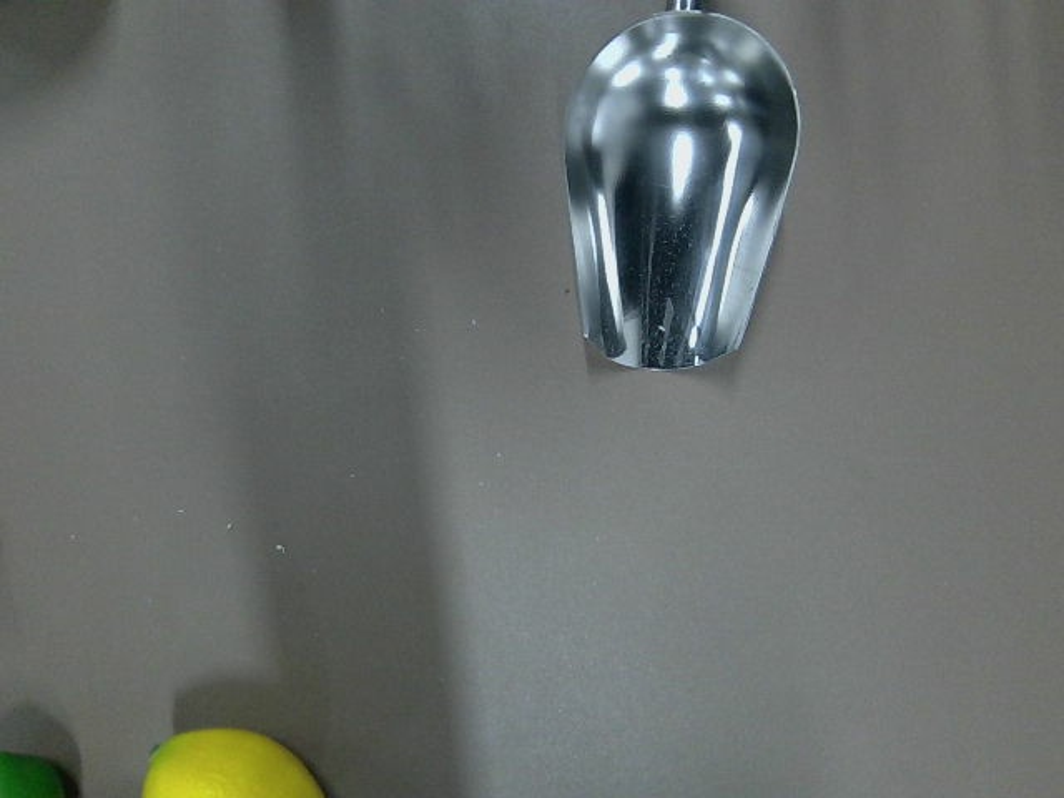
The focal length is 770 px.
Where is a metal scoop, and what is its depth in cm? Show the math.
Position in the image: (682, 125)
Edge pixels: (569, 184), (788, 184)
Size in pixels = 788 - 569 = 219 px
Real size ≈ 9.4 cm
Depth = focal length · real size / size in pixels = 770 · 9.4 / 219 = 33.1 cm
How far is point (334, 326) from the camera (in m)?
0.363
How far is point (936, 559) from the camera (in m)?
0.360
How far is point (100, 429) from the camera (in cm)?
37.0
